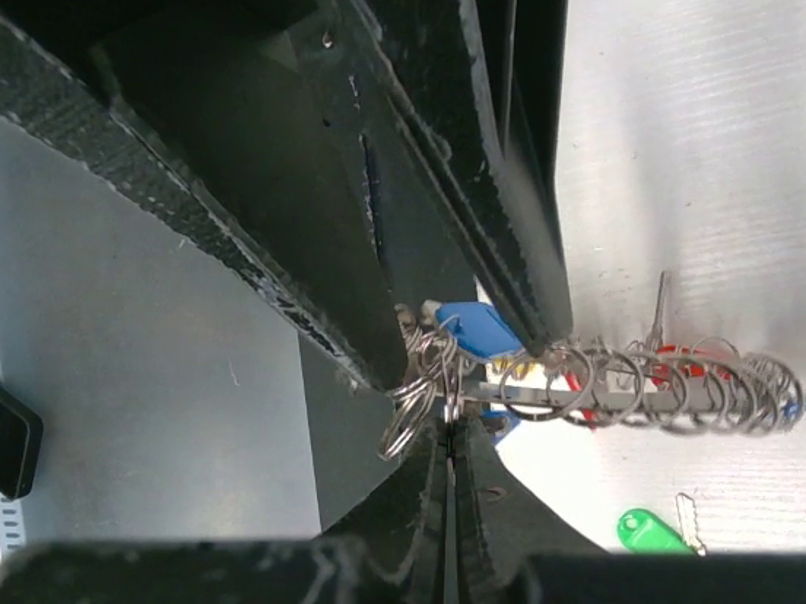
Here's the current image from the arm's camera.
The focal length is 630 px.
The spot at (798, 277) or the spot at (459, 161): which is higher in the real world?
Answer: The spot at (459, 161).
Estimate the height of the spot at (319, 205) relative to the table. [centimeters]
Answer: 22.5 centimetres.
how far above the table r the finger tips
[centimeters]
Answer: 19.7 centimetres.
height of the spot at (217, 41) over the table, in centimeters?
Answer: 24.4 centimetres.
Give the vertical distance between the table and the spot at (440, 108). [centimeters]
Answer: 24.7 centimetres.
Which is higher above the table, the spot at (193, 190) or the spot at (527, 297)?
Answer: The spot at (193, 190).
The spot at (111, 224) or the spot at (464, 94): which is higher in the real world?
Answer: The spot at (464, 94).
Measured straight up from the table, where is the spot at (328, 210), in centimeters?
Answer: 22.2 centimetres.
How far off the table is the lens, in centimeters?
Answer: 33.0 centimetres.
